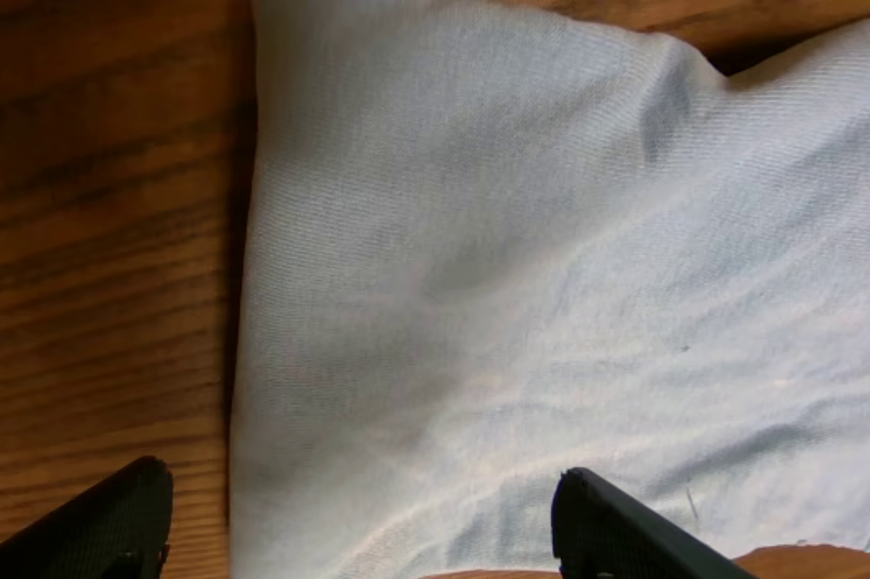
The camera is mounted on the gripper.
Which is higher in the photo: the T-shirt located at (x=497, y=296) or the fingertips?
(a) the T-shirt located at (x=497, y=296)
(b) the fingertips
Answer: (a)
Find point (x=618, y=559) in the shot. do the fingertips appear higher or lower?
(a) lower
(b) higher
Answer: (b)
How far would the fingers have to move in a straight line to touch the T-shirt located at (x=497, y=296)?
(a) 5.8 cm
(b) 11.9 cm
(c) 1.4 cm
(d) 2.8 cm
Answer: (a)
